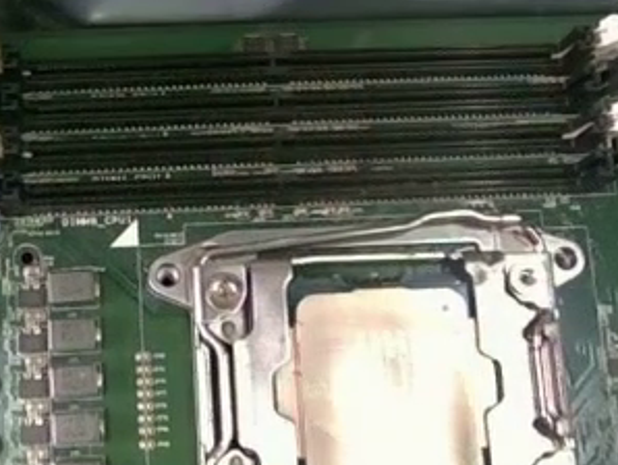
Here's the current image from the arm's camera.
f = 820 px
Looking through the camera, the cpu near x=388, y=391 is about 18.5 cm away.
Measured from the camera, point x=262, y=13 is 20.9 cm away.
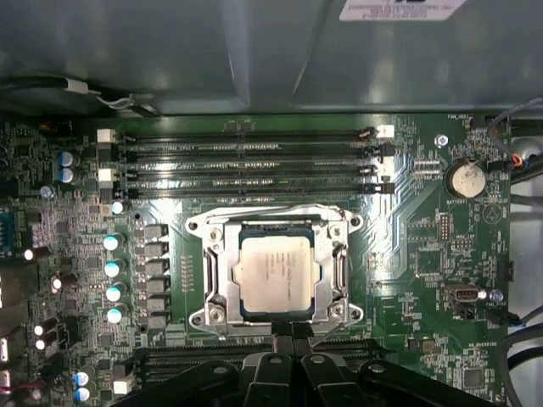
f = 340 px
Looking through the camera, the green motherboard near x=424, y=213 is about 20.3 cm away.
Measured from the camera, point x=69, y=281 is 19.0 cm away.
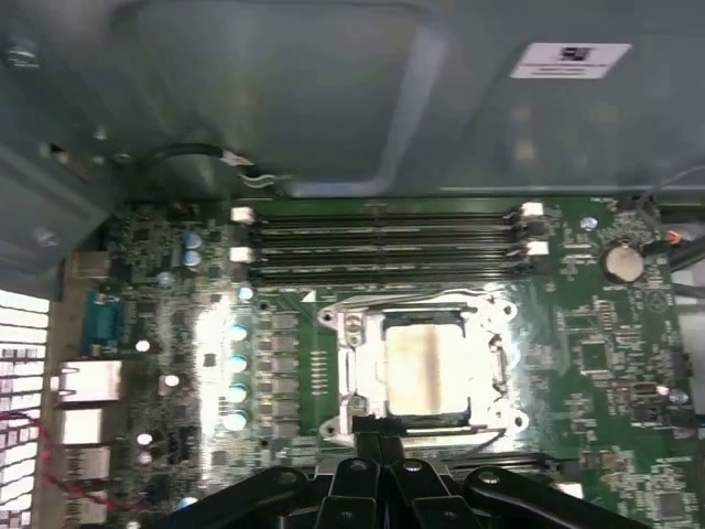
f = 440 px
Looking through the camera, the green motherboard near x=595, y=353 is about 23.2 cm away.
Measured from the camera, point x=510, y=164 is 21.0 cm away.
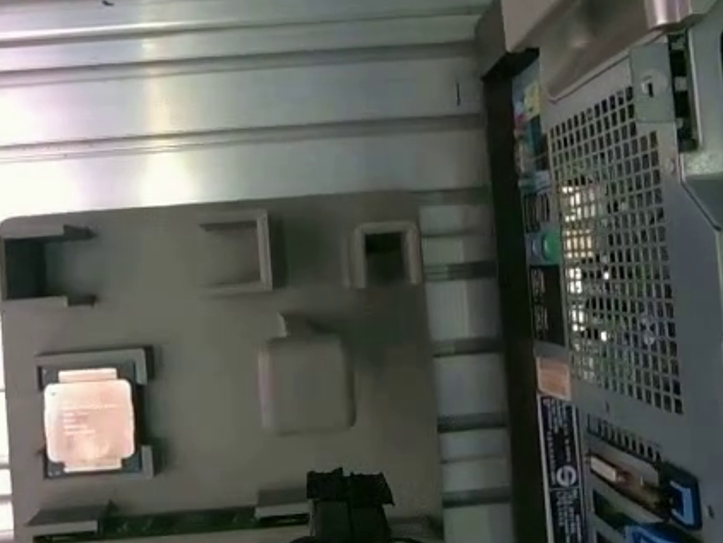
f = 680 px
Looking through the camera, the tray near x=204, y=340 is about 34.2 cm away.
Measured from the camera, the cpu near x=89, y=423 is 32.2 cm away.
